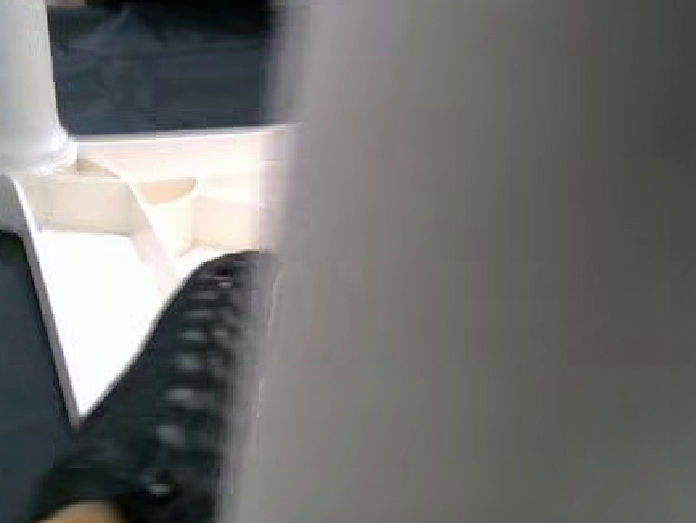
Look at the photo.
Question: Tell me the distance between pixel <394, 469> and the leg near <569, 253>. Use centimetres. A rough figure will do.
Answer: roughly 3 centimetres

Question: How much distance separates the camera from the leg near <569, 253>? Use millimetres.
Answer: I'd say 54 millimetres.

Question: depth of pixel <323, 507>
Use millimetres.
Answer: Approximately 68 millimetres.

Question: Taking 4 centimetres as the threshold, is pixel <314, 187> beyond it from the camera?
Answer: yes

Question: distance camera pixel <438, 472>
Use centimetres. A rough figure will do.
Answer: That's 7 centimetres.

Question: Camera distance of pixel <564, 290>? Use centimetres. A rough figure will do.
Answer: It's about 6 centimetres away.

